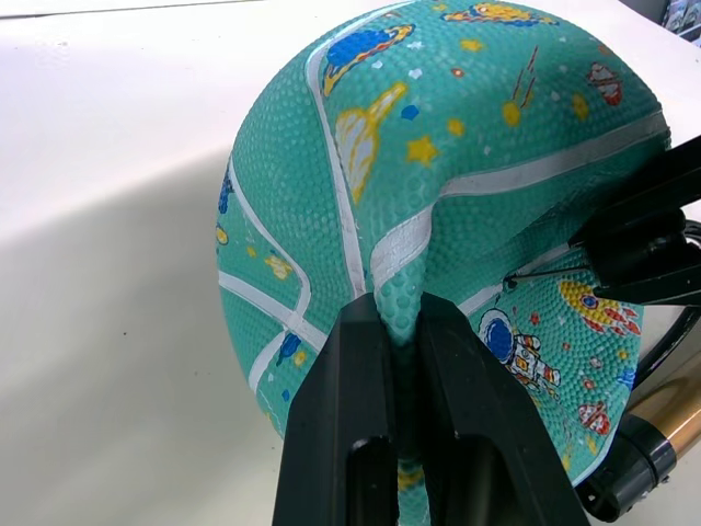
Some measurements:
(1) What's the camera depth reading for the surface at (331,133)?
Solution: Approximately 93 millimetres
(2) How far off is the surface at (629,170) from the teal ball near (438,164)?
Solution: Approximately 79 millimetres
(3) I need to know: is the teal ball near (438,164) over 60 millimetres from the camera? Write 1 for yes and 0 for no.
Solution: 1
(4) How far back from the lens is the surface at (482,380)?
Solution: Approximately 65 millimetres
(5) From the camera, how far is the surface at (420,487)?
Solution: Approximately 74 millimetres
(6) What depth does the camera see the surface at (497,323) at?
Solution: Approximately 139 millimetres
